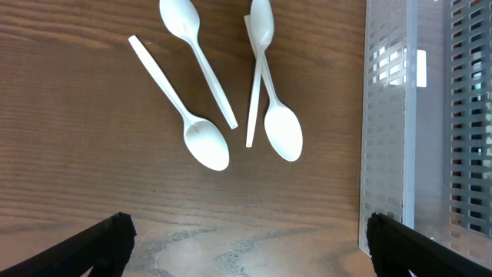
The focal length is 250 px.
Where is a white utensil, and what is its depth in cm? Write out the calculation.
Position in the image: (204, 138)
Edges: (130, 37), (224, 169)
Size in pixels = sqrt((224 - 130)^2 + (169 - 37)^2) = 162 px
Physical size ≈ 17.1 cm
Distance = focal length * physical size / size in pixels = 250 * 17.1 / 162 = 26.4 cm
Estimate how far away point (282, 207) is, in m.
0.271
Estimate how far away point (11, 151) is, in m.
0.243
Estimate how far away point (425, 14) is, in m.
0.300
